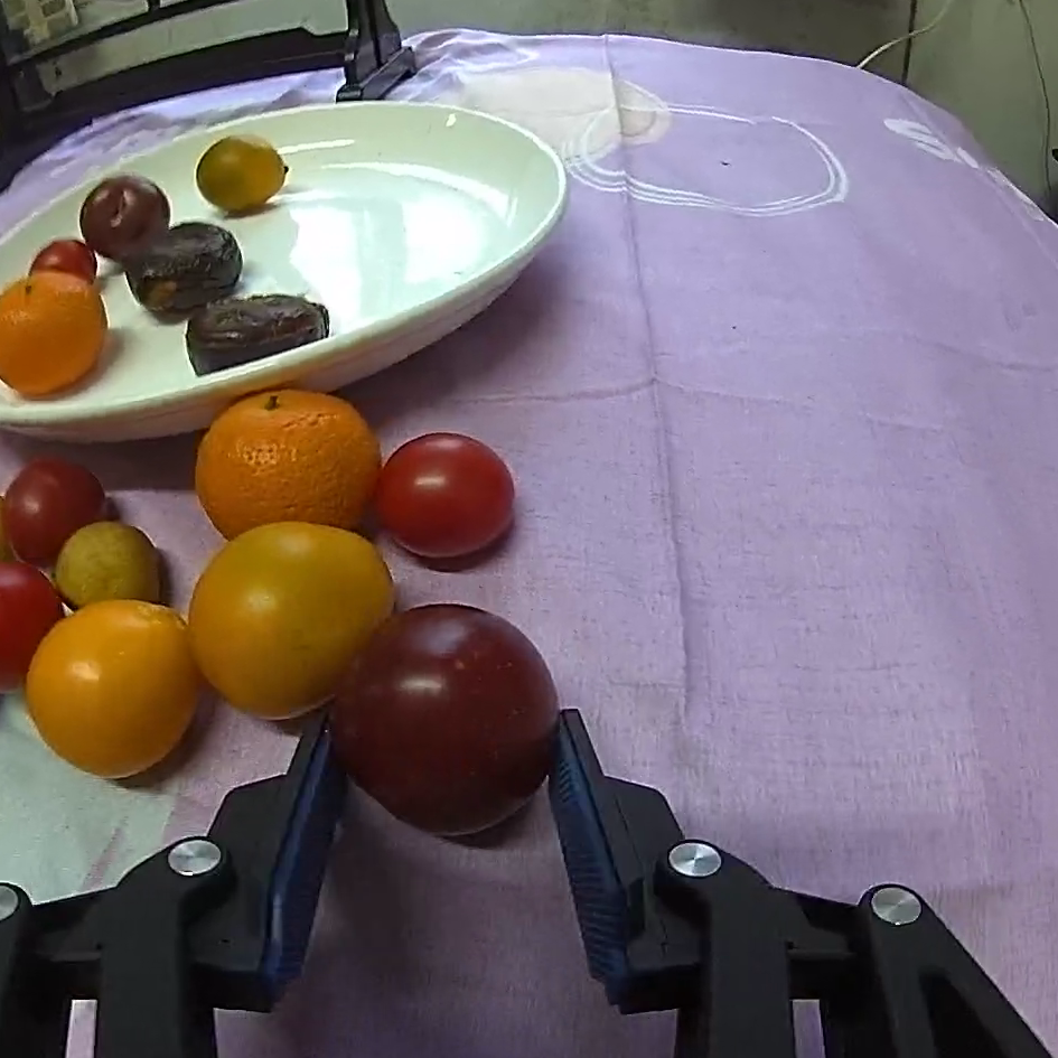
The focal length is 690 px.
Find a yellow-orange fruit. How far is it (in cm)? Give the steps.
Location: (290, 616)
Edge pixels: (221, 695), (344, 529)
Size in the image = √((344 − 221)² + (695 − 529)²) = 207 px
Physical size ≈ 3.9 cm
Depth = focal length × physical size / size in the image = 690 × 3.9 / 207 = 13.0 cm
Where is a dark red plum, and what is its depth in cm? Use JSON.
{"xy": [445, 717], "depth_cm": 10.2}
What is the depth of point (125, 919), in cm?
6.3
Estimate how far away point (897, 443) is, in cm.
16.5
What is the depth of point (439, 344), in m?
0.21
